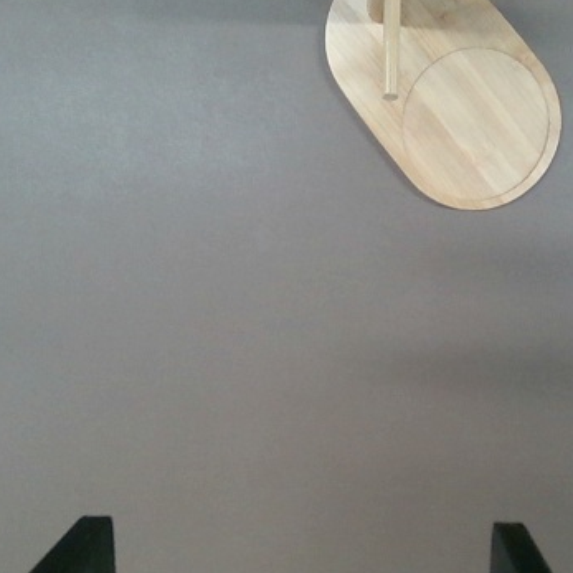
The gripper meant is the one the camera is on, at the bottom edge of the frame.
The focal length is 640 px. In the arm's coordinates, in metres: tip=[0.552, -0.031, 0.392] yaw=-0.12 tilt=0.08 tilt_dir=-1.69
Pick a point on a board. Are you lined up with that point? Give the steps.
Board: pixel (473, 126)
Going straight down, the gripper lands at: (331, 308)
Offset right in the picture ≈ 0.118 m
Offset up in the picture ≈ 0.150 m
Picture right, in the arm's axes = (cos(yaw), sin(yaw)) = (cos(-0.12), sin(-0.12)) = (0.993, -0.120)
Picture up, in the arm's axes = (-sin(yaw), cos(yaw)) = (0.120, 0.993)
Move = offset right × picture right + offset up × picture up = 0.118 × (0.993, -0.120) + 0.150 × (0.120, 0.993) = (0.135, 0.135) m
New position = tip + move = (0.552, -0.031) + (0.135, 0.135) = (0.687, 0.104) m
Distance to move = √(0.135² + 0.135²) = 0.191 m
Lined up (within 0.02 m)? 0.191 ≥ 0.02, so no
